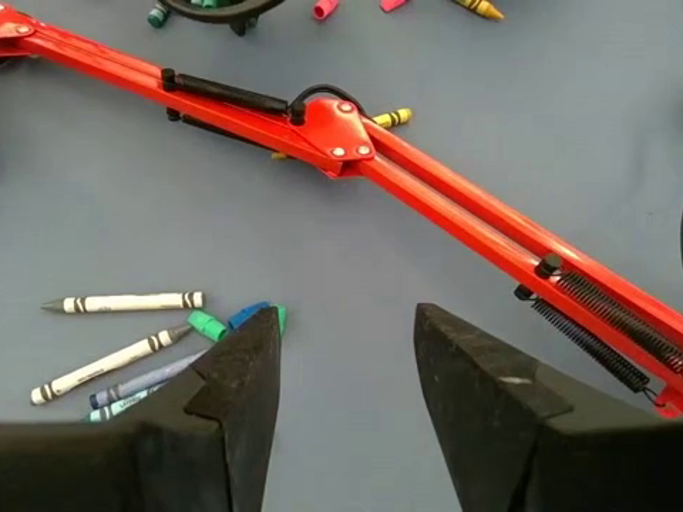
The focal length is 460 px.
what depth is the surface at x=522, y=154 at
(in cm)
30.4 centimetres
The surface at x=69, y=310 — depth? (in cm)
24.3 centimetres
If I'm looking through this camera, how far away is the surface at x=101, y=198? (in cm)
26.9 centimetres
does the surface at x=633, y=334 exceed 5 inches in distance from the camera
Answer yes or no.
yes
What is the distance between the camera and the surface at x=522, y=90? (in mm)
319 millimetres
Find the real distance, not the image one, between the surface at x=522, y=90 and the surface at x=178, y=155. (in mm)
230 millimetres
